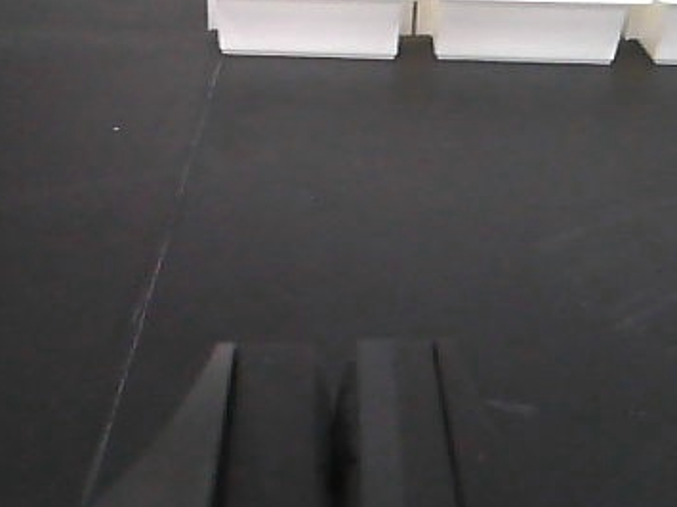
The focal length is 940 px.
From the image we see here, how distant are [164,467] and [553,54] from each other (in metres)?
0.620

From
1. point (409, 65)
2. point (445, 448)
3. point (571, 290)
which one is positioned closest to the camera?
point (445, 448)

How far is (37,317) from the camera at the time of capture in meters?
0.403

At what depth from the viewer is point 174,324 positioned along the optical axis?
402 millimetres

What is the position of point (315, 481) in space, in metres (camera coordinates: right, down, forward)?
(-0.002, 0.021, 0.091)

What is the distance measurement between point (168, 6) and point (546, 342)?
47.6 centimetres

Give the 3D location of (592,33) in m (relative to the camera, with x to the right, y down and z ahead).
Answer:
(0.178, -0.154, 0.656)

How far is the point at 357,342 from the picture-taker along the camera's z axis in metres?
0.396

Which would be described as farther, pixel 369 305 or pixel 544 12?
pixel 544 12

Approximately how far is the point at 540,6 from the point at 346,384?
58.2 cm

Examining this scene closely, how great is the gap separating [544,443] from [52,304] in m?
0.211

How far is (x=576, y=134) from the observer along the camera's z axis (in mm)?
572

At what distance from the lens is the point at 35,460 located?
13.20 inches

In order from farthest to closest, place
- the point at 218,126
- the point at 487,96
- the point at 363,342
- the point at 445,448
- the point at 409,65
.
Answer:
1. the point at 409,65
2. the point at 487,96
3. the point at 218,126
4. the point at 363,342
5. the point at 445,448

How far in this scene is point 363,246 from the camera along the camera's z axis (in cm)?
45.8

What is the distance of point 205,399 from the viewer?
103mm

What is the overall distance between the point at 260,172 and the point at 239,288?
110mm

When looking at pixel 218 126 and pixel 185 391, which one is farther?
pixel 218 126

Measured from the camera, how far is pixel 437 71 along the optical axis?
650mm

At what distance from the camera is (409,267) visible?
444mm

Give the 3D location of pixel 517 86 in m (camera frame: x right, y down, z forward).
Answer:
(0.120, -0.112, 0.631)

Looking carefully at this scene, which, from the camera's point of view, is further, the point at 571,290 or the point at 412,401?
the point at 571,290

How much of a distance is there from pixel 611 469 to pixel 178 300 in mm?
189
